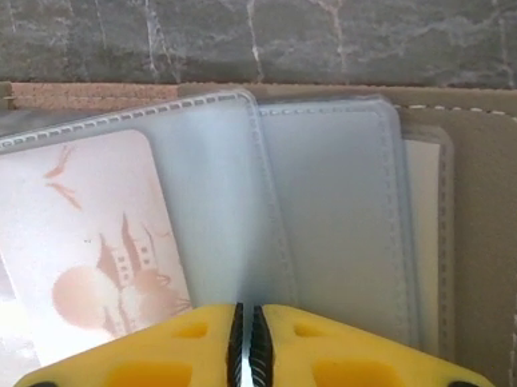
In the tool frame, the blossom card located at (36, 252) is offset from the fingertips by 1.5 inches to the left, 0.5 inches up and 0.2 inches forward.
